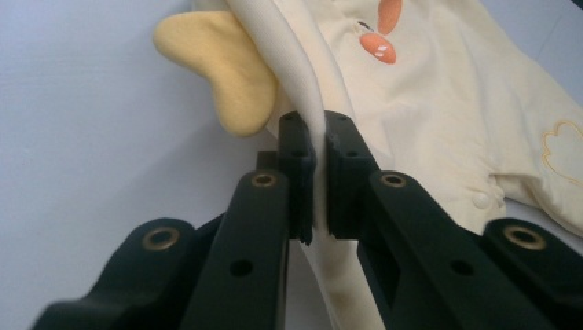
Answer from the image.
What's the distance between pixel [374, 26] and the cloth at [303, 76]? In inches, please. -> 6.1 in
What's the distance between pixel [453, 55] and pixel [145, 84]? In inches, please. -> 9.3 in
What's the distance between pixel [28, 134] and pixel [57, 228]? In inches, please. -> 1.8 in
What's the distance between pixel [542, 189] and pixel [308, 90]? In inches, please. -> 8.6 in
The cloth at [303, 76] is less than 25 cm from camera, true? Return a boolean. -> True
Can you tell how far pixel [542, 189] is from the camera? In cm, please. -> 22.0 cm
